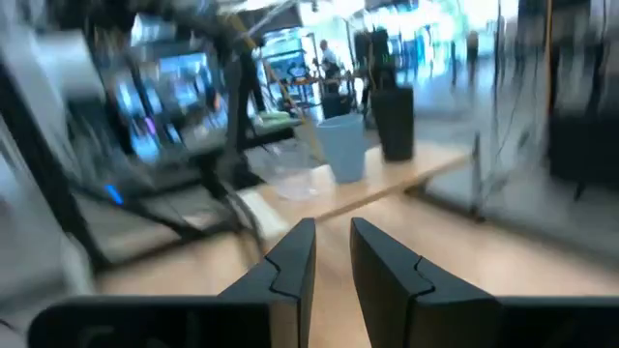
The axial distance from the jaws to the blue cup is forty centimetres.
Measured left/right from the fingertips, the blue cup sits four centimetres right.
